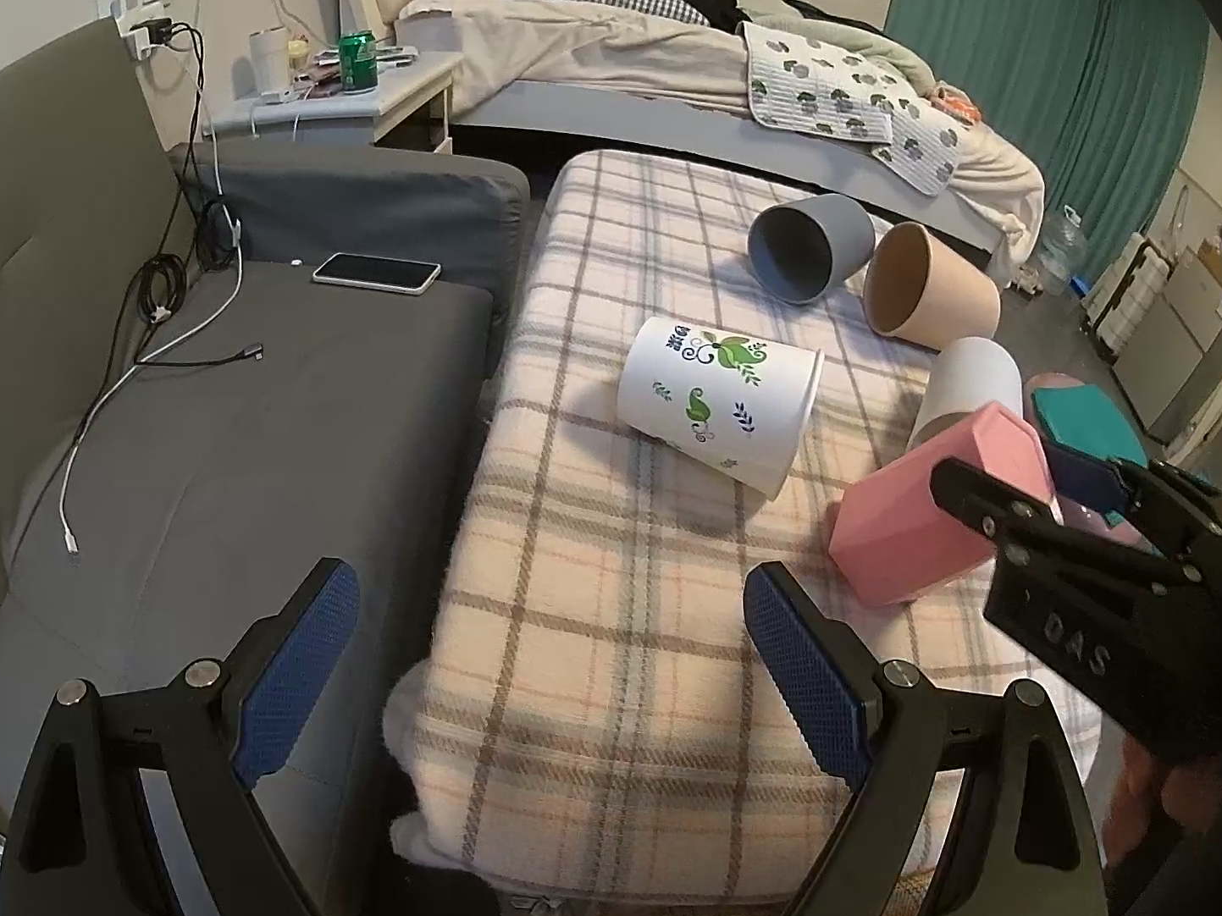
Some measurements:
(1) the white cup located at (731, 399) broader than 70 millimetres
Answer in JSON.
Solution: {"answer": false}
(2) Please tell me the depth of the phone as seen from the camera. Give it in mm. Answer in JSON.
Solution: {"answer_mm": 637}
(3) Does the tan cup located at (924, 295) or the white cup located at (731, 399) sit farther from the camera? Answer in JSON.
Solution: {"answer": "tan cup"}
